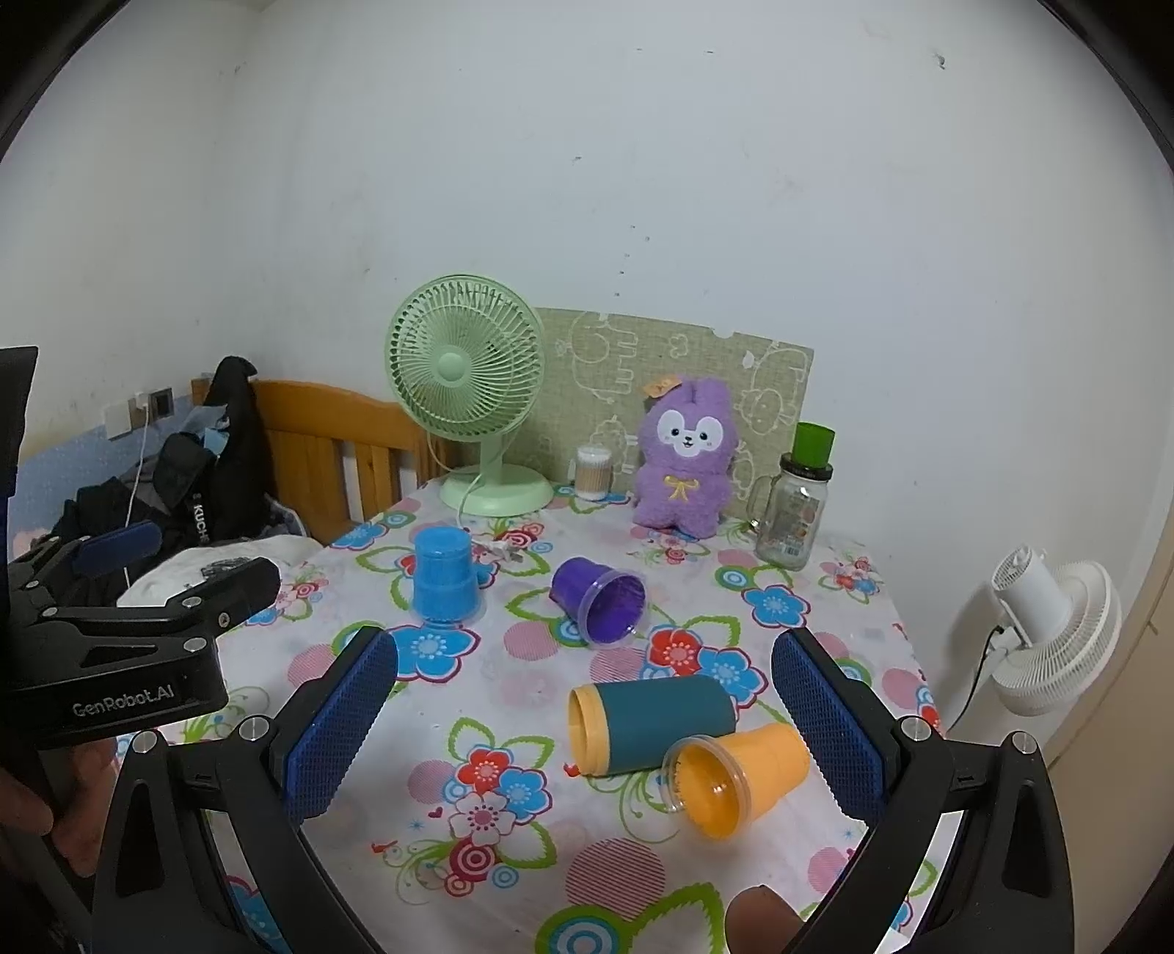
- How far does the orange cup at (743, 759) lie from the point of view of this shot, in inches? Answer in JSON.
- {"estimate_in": 8.5}
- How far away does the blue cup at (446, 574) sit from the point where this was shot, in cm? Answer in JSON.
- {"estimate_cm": 38.9}
